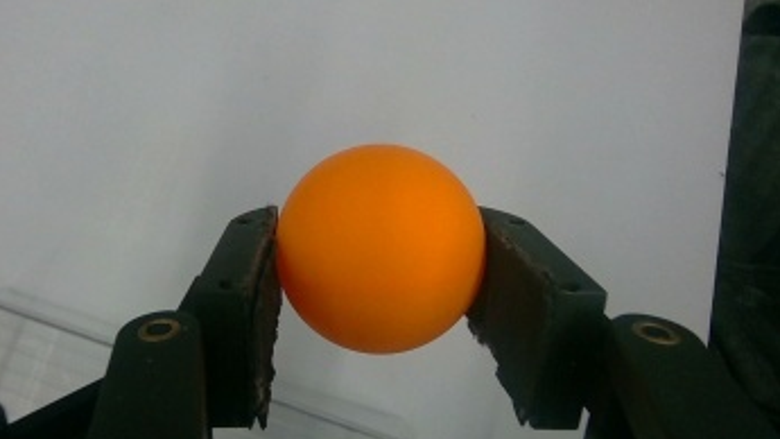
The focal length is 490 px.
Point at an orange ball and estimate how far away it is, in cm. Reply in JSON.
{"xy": [380, 231], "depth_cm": 7.5}
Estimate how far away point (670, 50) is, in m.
0.27
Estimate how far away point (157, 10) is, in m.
0.33
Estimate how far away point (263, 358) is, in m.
0.07
